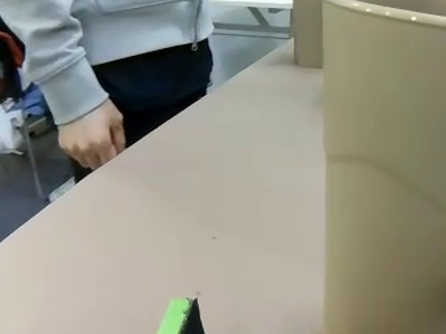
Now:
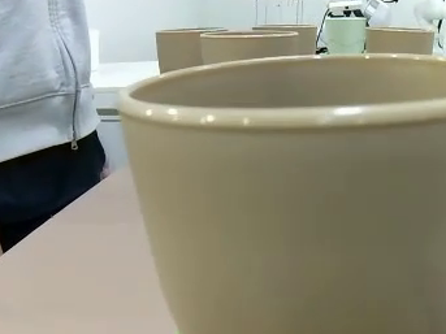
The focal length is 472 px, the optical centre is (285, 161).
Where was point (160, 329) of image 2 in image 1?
[305, 184]
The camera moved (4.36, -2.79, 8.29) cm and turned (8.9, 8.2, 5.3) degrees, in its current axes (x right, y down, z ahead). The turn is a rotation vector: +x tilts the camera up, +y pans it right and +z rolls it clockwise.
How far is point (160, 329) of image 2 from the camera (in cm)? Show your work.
In image 1: (305, 184)
Lens distortion: too large to triangulate
Depth by eye: about 26.5 cm
